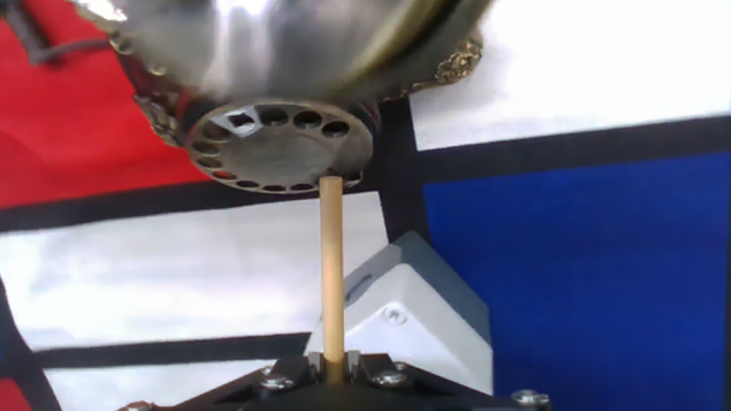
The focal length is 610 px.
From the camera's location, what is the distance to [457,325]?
0.327 metres

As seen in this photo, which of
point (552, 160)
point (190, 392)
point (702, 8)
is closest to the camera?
point (702, 8)

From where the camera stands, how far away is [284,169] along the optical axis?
0.918ft

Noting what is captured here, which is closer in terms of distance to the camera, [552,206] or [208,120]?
[208,120]

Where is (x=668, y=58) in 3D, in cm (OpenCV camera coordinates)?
(14.7, -7.1, 30.0)

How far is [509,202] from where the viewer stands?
13.67 inches

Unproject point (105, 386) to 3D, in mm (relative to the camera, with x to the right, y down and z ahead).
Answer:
(-202, 141, 470)

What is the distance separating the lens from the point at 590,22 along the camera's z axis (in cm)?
29.9

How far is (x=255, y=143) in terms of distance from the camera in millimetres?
256

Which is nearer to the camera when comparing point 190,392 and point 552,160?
point 552,160

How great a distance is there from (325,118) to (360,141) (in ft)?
0.076

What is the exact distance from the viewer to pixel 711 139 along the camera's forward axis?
12.32 inches

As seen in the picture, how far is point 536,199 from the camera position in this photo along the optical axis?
1.127 ft

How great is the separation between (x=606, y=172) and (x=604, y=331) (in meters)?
0.103

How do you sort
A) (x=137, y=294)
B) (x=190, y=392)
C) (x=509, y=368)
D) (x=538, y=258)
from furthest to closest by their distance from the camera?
1. (x=190, y=392)
2. (x=137, y=294)
3. (x=509, y=368)
4. (x=538, y=258)

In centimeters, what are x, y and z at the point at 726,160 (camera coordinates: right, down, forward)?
(18.3, -2.3, 31.6)

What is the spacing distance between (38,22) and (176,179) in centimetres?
12.1

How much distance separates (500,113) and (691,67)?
9.1cm

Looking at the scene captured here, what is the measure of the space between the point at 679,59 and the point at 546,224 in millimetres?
107

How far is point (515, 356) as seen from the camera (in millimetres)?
391

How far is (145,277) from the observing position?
41.9cm

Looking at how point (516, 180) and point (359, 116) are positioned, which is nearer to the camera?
point (359, 116)

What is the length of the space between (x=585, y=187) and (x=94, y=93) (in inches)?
11.52
